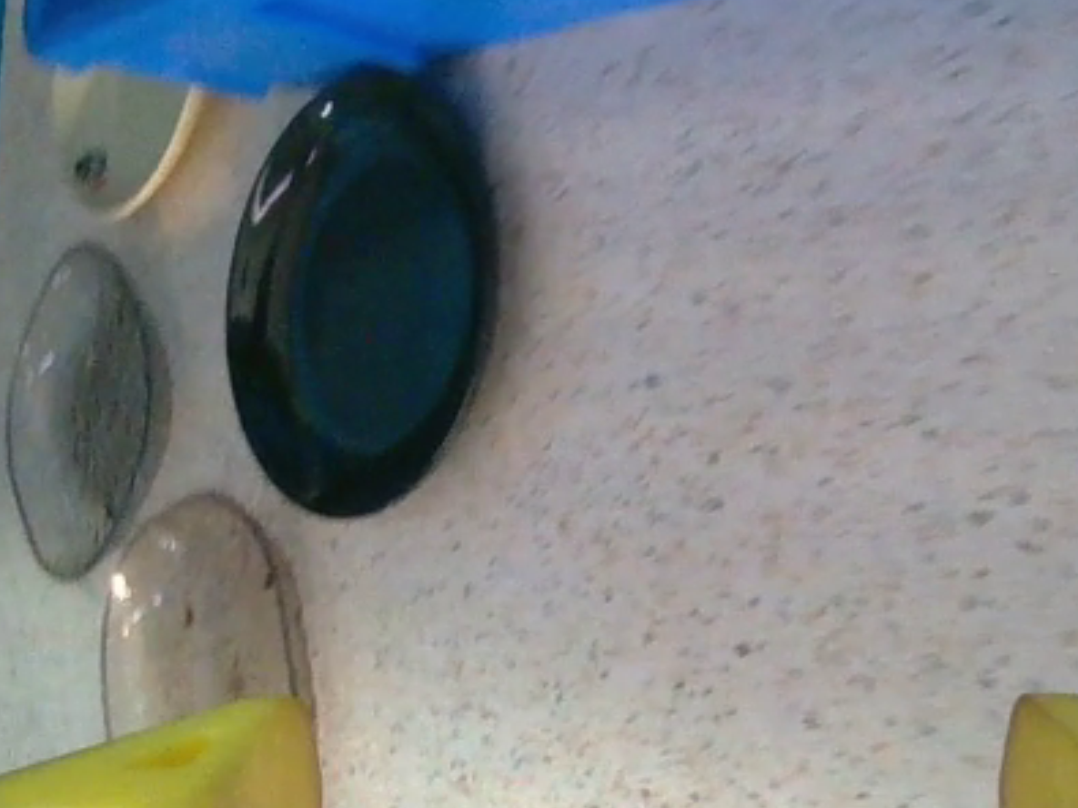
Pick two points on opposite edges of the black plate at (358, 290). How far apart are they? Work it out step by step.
Physical size ≈ 14.6 cm
Edge pixels: (361, 69), (361, 514)
Size in the image = 514 − 69 = 445 px
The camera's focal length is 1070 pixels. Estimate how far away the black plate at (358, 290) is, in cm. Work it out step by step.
Depth = focal length × physical size / size in the image = 1070 × 14.6 / 445 = 35.1 cm
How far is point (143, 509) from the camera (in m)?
0.476
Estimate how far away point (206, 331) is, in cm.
45.1
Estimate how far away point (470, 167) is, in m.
0.324
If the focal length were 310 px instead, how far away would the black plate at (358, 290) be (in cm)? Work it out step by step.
Depth = focal length × physical size / size in the image = 310 × 14.6 / 445 = 10.2 cm
